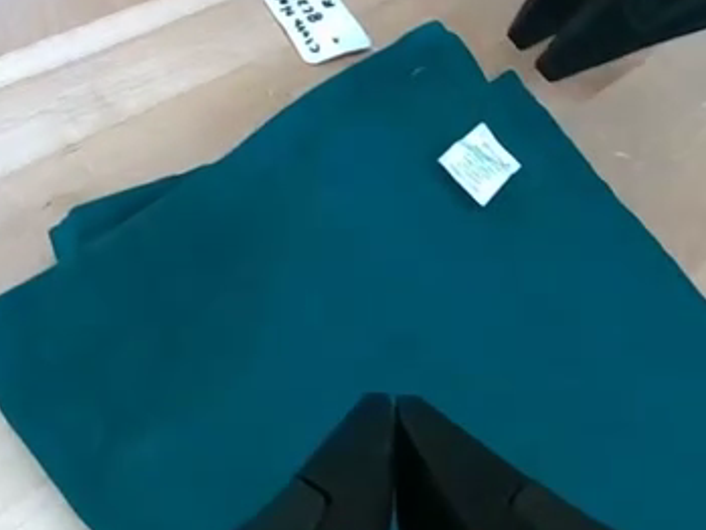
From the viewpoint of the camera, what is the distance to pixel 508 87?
318 millimetres

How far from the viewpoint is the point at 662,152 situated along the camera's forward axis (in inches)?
13.13

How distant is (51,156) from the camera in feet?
0.76

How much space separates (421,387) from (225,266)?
82mm

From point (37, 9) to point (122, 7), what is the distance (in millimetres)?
33

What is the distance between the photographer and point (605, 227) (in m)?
0.29

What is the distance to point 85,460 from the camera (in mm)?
187

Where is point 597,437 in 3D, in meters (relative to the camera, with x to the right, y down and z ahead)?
(0.091, 0.065, 0.243)

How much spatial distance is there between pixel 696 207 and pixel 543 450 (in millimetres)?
162

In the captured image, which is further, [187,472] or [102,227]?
[102,227]

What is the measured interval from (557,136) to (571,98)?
31 millimetres

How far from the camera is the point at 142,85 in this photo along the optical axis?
25.7 centimetres

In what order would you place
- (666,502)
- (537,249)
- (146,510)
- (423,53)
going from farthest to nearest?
(423,53)
(537,249)
(666,502)
(146,510)

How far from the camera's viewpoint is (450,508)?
0.227 ft

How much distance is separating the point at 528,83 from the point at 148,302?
0.699ft

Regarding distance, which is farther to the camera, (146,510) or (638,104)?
(638,104)

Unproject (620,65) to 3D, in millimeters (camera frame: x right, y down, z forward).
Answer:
(139, -104, 355)

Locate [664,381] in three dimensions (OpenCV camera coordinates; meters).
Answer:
(0.125, 0.047, 0.265)

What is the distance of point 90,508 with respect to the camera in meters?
0.18

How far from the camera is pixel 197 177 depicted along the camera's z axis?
0.24 meters

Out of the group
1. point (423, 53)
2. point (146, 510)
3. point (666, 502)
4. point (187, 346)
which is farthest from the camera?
point (423, 53)

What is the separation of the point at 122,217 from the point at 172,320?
0.139 ft

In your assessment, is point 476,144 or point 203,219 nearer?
point 203,219
